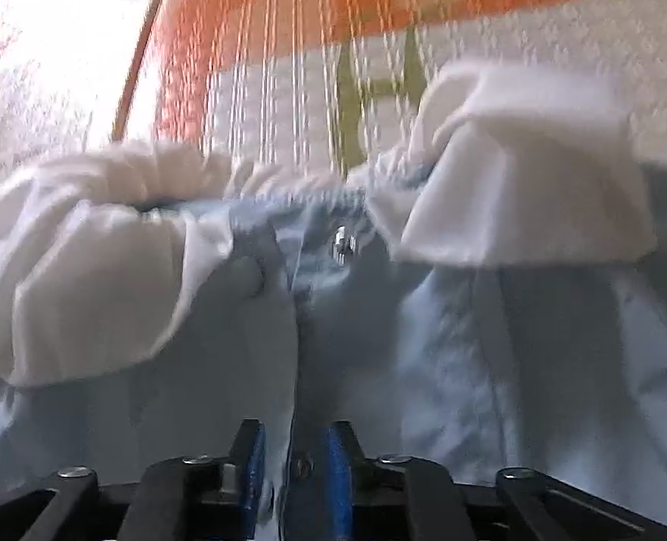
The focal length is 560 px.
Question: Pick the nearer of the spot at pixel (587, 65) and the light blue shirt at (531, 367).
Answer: The light blue shirt at (531, 367).

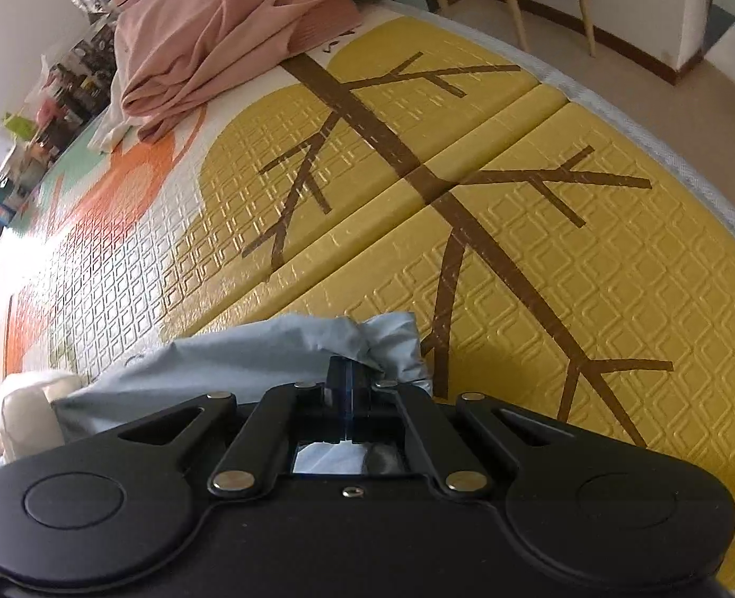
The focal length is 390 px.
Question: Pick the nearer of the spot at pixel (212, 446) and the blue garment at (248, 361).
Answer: The spot at pixel (212, 446).

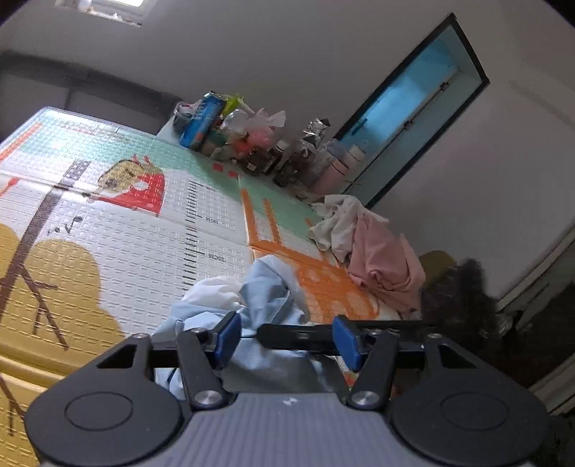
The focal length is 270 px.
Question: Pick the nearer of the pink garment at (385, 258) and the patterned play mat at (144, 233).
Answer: The patterned play mat.

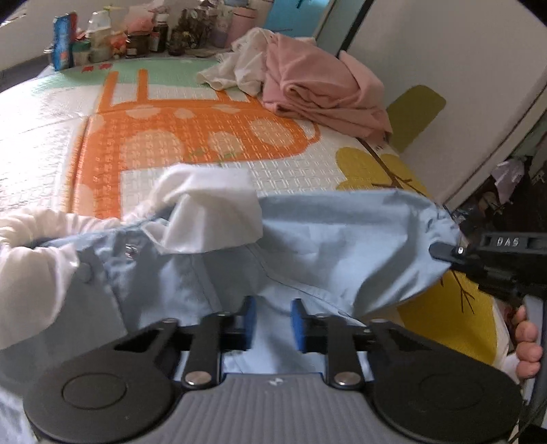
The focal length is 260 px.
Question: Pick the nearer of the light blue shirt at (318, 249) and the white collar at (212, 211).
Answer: The white collar.

